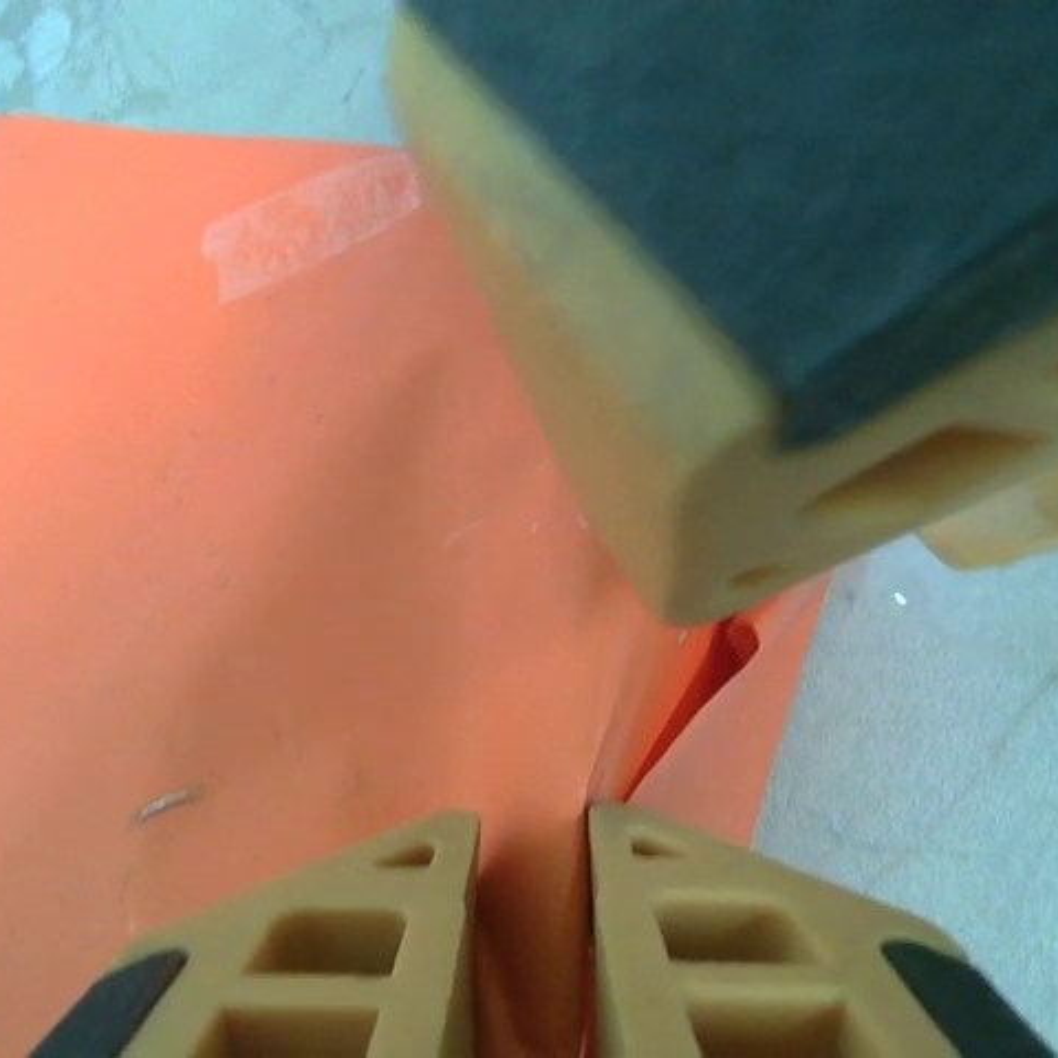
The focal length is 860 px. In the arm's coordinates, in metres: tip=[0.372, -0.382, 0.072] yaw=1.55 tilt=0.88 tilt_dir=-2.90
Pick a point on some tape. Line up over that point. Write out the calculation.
Tape: at (316, 219)
Spot straight below the gripper: (534, 836)
Error right in the image ≈ -0.049 m
Error up in the image ≈ 0.113 m
Image right, in the arm's axes = (cos(yaw), sin(yaw)) = (cos(1.55), sin(1.55)) = (0.021, 1.000)
Image up, in the arm's axes = (-sin(yaw), cos(yaw)) = (-1.000, 0.021)
Move = error right × image right + error up × image up = -0.049 × (0.021, 1.000) + 0.113 × (-1.000, 0.021) = (-0.114, -0.047) m
New position = tip + move = (0.372, -0.382) + (-0.114, -0.047) = (0.258, -0.429) m
Length of the move = √((-0.114)² + (-0.047)²) = 0.123 m
Lined up before moving (within 0.02 m)? 0.123 ≥ 0.02, so no
